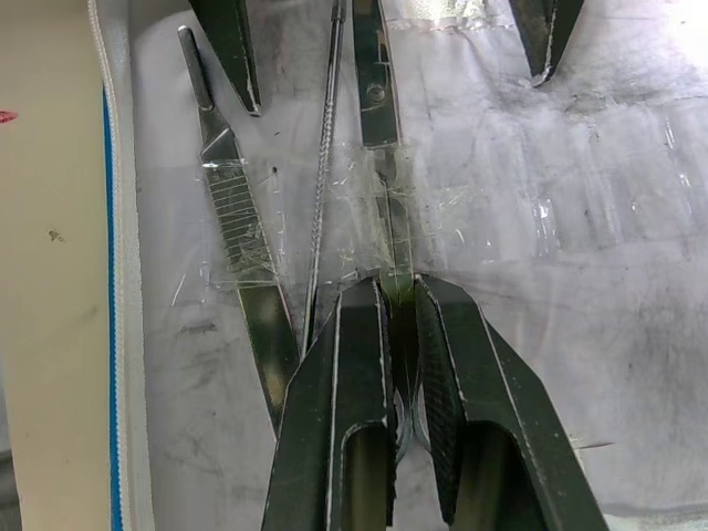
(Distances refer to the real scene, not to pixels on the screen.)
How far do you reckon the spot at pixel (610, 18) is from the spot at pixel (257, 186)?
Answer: Roughly 112 millimeters.
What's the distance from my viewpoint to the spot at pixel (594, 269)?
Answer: Somewhere near 110 millimeters.
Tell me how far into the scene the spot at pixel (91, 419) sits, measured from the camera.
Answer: Roughly 99 millimeters from the viewpoint.
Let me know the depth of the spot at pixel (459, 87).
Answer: Approximately 116 millimeters.
